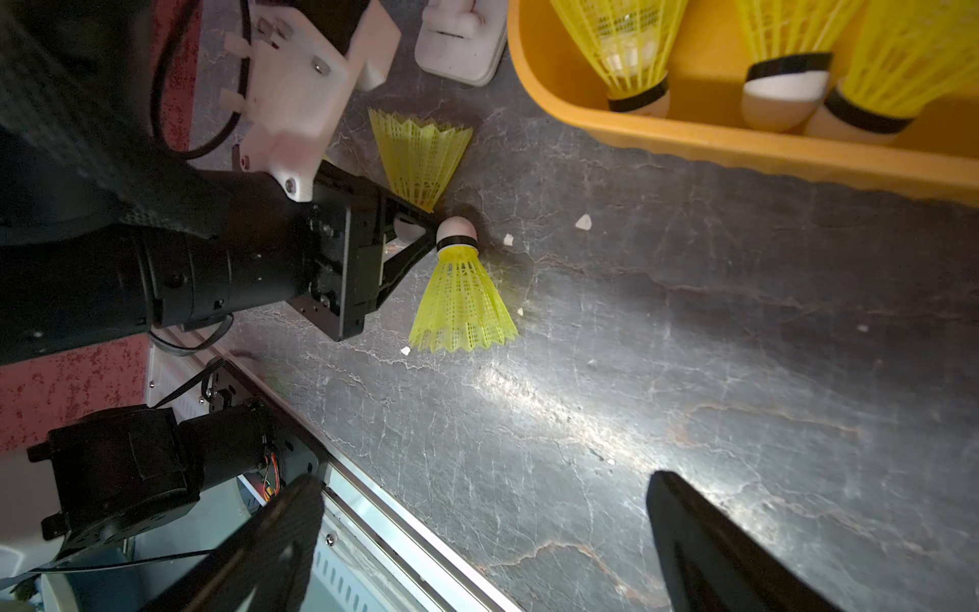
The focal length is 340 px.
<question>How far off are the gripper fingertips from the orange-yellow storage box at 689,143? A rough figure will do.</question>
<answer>12 cm</answer>
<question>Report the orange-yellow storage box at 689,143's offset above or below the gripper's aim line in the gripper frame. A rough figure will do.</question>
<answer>up 8 cm</answer>
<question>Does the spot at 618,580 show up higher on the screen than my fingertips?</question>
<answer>no</answer>
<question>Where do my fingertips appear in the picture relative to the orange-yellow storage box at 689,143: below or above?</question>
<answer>below</answer>
